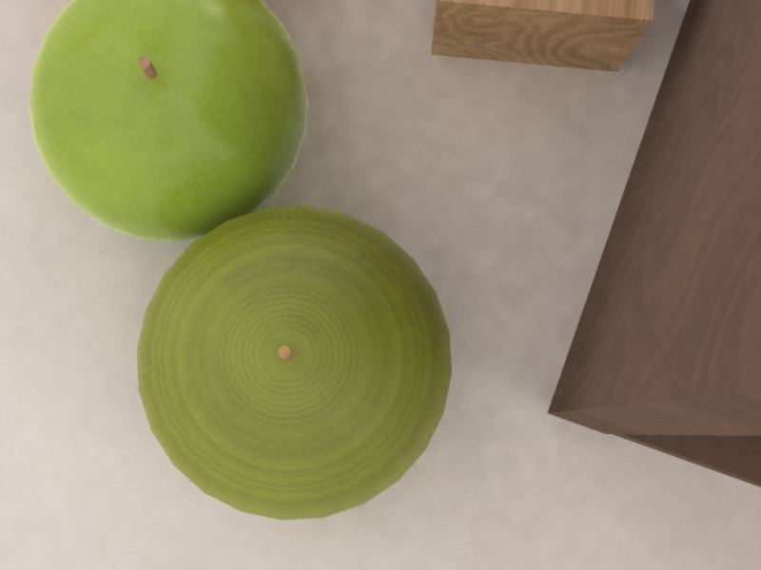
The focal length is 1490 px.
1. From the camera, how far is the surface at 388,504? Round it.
37 cm.
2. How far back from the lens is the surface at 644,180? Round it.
35 cm.
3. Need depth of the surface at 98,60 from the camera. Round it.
32 cm.
